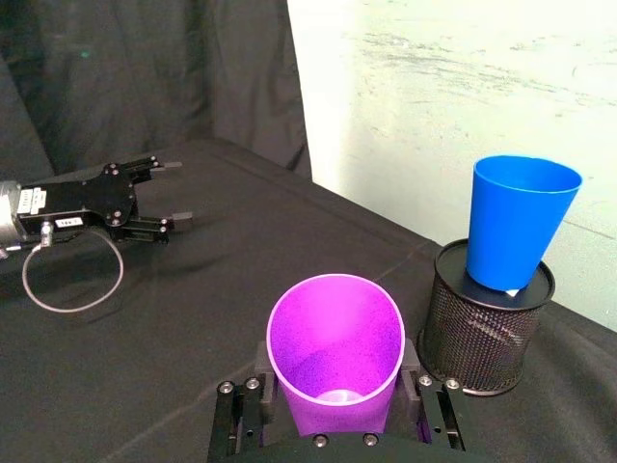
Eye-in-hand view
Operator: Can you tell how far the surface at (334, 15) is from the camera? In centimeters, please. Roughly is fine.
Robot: It's roughly 85 cm from the lens.
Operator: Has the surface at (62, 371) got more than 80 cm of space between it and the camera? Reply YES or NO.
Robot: NO
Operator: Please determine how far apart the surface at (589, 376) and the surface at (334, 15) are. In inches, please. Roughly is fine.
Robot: Around 33 in, point to point.
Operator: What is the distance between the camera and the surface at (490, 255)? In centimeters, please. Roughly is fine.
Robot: The surface at (490, 255) sits about 26 cm away.
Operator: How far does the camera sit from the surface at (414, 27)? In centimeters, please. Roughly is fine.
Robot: I'd estimate 70 cm.
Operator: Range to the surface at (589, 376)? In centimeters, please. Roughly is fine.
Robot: It's 31 cm away.
